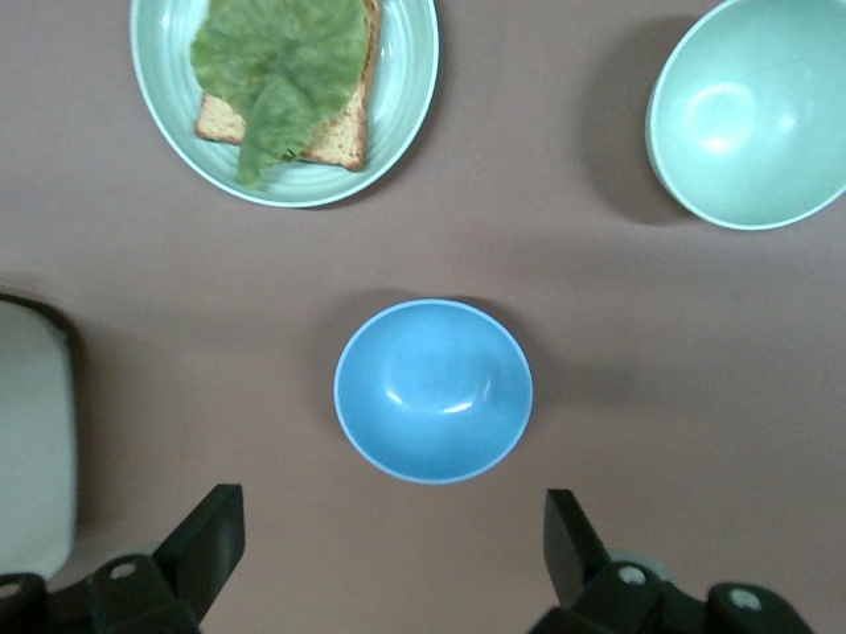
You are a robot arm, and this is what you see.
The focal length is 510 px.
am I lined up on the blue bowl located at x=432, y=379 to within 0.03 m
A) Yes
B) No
A
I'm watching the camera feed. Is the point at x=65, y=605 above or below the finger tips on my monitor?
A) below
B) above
A
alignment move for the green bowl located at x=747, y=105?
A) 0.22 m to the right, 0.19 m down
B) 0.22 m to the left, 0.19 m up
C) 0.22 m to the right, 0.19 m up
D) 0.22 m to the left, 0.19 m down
C
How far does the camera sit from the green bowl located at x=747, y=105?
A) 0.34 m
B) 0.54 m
A
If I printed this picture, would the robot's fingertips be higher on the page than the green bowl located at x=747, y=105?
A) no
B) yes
A
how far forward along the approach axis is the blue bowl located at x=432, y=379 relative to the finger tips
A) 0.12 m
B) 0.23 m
B
